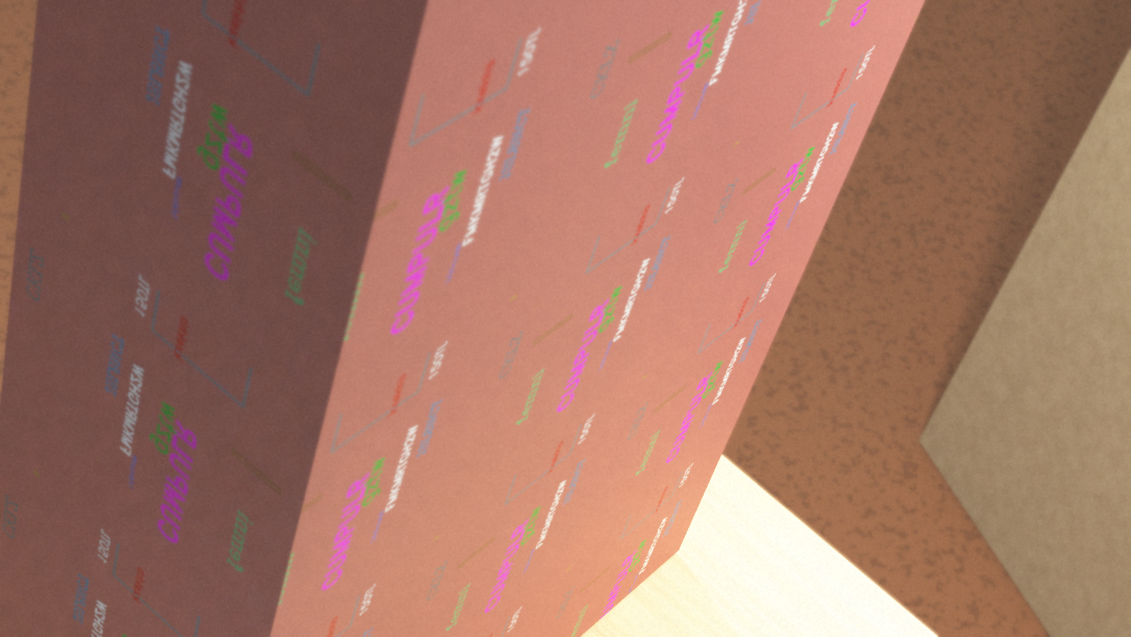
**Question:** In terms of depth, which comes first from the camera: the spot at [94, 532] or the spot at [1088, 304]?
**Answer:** the spot at [94, 532]

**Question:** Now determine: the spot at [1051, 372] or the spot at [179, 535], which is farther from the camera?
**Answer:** the spot at [1051, 372]

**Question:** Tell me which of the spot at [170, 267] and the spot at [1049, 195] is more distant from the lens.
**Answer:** the spot at [1049, 195]

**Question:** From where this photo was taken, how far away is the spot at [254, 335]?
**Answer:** approx. 29.6 cm

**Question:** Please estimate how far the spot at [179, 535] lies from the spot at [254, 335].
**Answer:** approx. 5.0 cm

